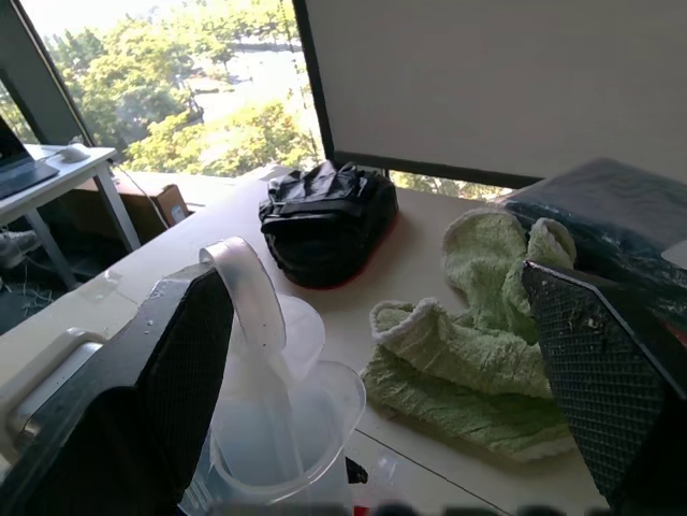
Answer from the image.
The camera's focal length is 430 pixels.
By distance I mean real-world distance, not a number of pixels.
How much distance lies between point <459, 415> and point <100, 161>, point to point?
I'd say 118.2 cm.

Work out how far point <499, 252> is from the camera's viewpoint.
It's roughly 44.1 cm from the lens.

For this photo, is point <100, 161> or point <302, 189> closer to the camera?
Pretty sure it's point <302, 189>.

Does the camera see point <302, 209> from a shorter distance than point <409, 370>? (Y/N)
N

Can you measure point <461, 484> to point <409, 370>?
My estimate is 9.6 cm.

